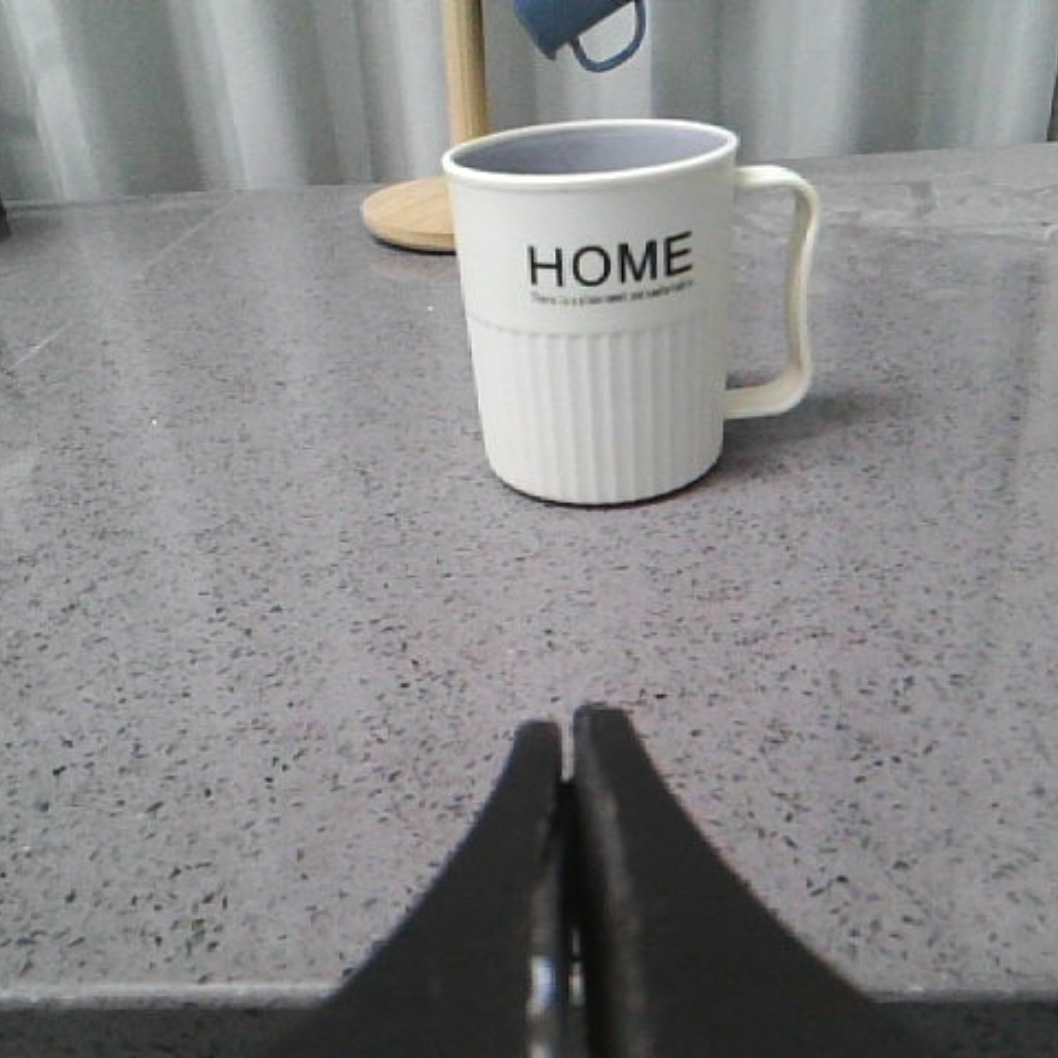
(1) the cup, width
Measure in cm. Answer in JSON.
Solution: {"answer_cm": 10}
